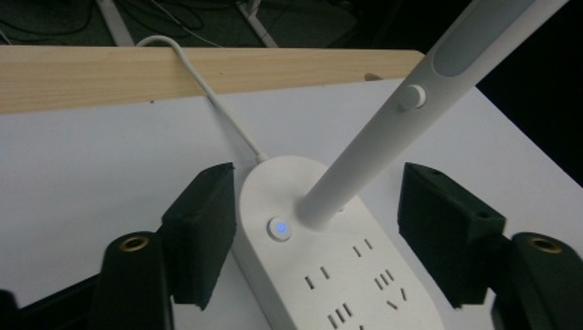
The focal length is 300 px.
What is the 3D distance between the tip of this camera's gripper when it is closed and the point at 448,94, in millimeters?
60

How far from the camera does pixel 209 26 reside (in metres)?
1.737

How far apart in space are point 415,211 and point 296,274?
3.99 inches

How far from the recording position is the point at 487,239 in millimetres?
69

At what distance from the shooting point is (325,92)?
0.357 metres

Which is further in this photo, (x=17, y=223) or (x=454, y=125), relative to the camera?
(x=454, y=125)

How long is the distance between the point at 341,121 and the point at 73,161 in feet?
0.818

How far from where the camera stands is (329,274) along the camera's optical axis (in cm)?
18.1

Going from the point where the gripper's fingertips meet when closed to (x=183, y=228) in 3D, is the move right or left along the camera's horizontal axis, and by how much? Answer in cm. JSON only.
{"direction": "left", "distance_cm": 3.5}

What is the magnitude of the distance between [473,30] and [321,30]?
2256 millimetres

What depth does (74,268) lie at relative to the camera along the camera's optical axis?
0.517 feet

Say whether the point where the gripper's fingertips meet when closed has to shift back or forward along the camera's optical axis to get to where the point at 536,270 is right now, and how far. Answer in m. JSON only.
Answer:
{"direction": "back", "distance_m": 0.056}

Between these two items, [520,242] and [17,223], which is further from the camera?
[17,223]

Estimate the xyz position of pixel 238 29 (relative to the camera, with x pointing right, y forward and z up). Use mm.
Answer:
(-319, 1838, 836)

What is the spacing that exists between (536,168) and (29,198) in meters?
0.631

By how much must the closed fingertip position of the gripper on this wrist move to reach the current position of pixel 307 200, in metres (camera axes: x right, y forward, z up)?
(0.000, 0.075, -0.016)

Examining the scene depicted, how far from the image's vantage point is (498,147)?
463 millimetres

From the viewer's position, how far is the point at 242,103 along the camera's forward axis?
11.26 inches

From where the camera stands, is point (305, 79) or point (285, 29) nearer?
point (305, 79)

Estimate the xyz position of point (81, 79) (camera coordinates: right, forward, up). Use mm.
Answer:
(-182, 257, 75)

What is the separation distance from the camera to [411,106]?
0.387 ft

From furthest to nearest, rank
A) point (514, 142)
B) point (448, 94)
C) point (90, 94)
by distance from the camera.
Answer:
point (514, 142), point (90, 94), point (448, 94)

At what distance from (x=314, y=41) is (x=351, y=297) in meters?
2.038

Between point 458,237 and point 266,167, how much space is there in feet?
0.496

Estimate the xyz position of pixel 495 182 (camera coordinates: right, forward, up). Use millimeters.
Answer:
(276, 396, -24)

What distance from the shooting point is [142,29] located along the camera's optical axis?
1.501 meters

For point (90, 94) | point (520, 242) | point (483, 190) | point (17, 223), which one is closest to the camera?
point (520, 242)
